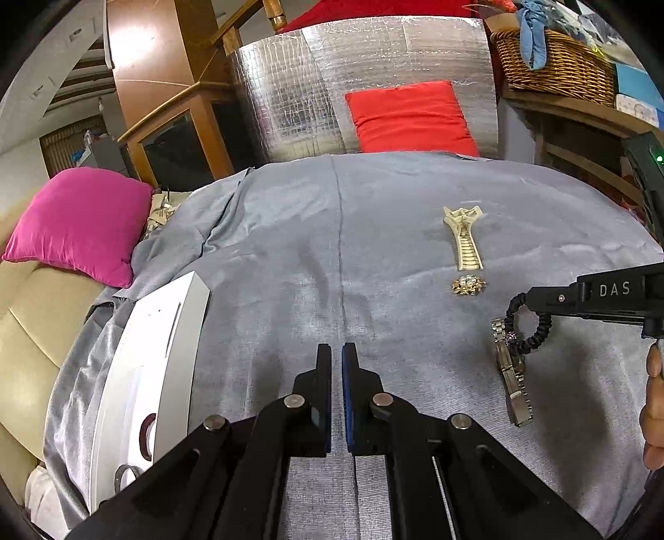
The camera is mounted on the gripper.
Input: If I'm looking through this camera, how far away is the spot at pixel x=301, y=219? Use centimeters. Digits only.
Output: 49.6
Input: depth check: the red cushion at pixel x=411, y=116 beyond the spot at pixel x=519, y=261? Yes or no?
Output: Yes
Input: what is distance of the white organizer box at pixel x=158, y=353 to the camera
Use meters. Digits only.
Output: 0.270
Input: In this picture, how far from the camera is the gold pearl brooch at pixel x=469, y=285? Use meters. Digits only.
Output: 0.241
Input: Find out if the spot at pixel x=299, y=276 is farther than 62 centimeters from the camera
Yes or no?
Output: No
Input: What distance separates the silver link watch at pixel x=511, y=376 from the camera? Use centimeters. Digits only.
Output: 16.0
